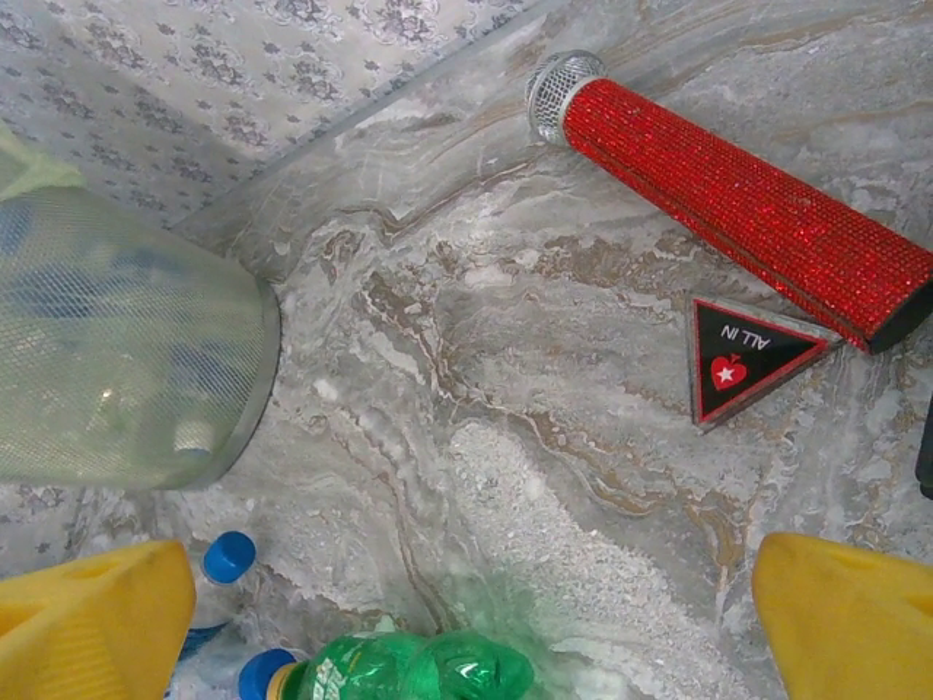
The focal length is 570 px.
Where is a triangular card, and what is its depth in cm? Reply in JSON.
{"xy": [747, 349], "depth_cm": 24.1}
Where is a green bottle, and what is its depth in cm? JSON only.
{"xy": [381, 664], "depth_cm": 25.5}
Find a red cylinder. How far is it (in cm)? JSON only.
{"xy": [853, 273], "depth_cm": 19.7}
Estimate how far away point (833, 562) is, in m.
0.08
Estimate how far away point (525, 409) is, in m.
0.31
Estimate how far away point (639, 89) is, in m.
0.33
